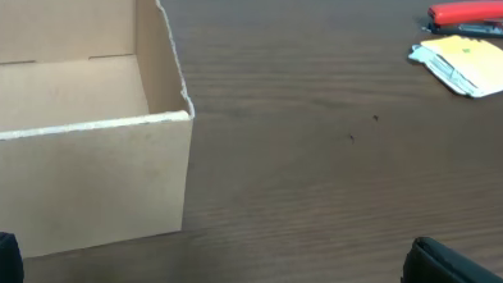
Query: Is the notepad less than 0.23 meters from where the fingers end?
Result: nope
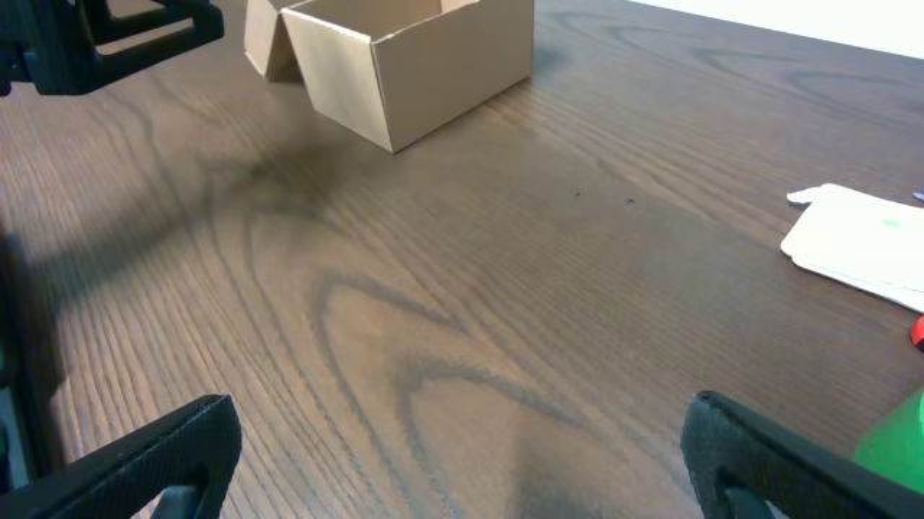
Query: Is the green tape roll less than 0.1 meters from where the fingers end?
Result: nope
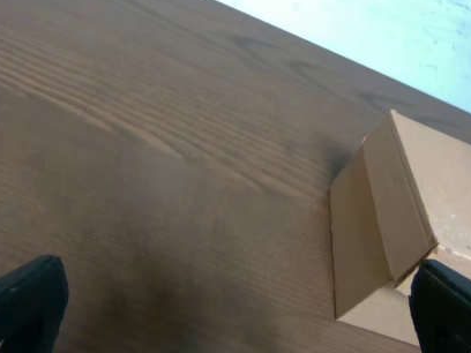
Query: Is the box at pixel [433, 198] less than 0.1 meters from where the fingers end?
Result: nope
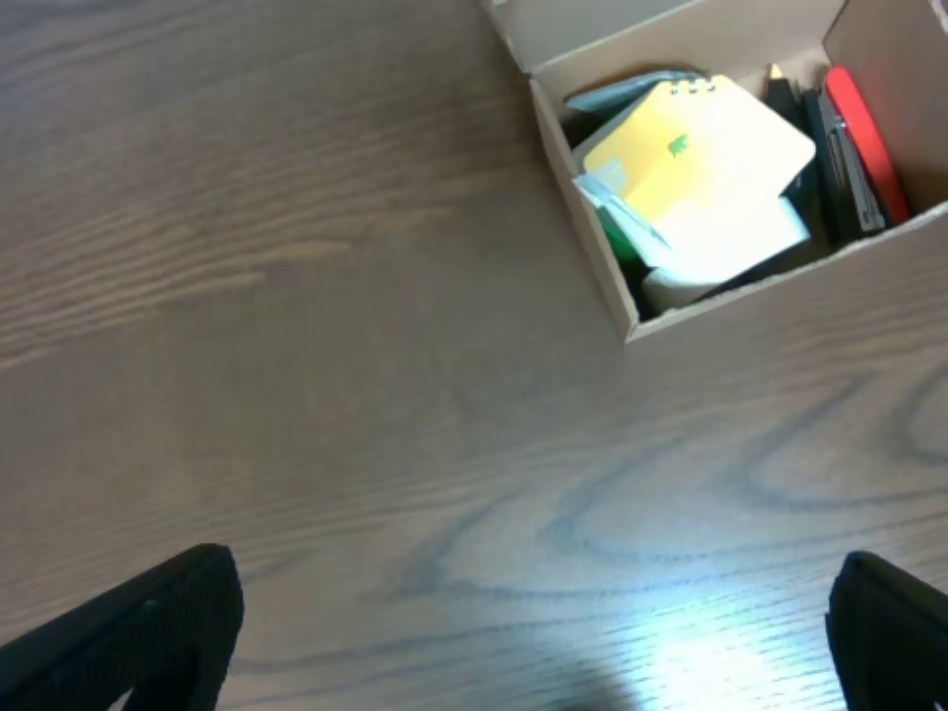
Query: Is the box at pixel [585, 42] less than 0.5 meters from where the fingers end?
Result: yep
